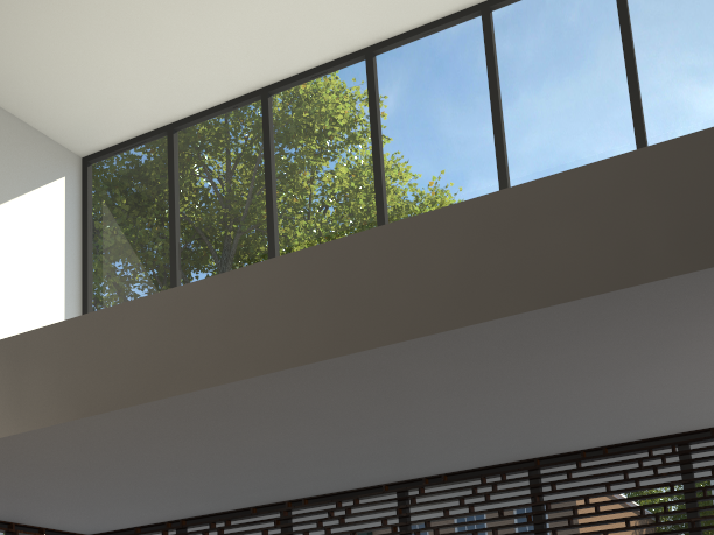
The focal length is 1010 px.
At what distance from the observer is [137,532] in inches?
275

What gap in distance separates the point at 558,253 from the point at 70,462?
291 cm

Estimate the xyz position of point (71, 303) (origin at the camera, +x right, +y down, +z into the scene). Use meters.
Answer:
(-2.21, 0.29, 7.93)

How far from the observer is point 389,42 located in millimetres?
7422

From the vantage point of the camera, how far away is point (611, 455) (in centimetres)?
558

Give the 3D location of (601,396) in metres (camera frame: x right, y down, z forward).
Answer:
(1.15, 0.61, 4.71)

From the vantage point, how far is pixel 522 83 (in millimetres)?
6815

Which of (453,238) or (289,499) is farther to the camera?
(289,499)

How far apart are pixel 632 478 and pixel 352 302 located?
235cm

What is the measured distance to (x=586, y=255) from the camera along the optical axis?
11.9ft

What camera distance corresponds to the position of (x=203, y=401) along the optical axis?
4.41m

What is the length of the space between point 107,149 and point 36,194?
0.76m

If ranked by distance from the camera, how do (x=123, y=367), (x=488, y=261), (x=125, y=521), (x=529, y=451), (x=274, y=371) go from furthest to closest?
(x=125, y=521) > (x=529, y=451) > (x=123, y=367) > (x=274, y=371) > (x=488, y=261)

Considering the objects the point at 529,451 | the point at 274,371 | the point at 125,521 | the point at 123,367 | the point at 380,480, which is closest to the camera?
the point at 274,371

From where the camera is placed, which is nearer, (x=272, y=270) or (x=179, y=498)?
(x=272, y=270)

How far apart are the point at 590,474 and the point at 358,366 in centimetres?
213

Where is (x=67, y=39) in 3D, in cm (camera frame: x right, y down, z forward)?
(-195, -149, 723)

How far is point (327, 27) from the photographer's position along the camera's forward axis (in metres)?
7.29

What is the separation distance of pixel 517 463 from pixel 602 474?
0.52 metres

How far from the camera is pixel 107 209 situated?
27.1 feet

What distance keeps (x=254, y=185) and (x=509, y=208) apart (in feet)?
13.1

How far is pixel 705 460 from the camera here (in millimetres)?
5361

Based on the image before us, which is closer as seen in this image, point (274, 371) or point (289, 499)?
point (274, 371)
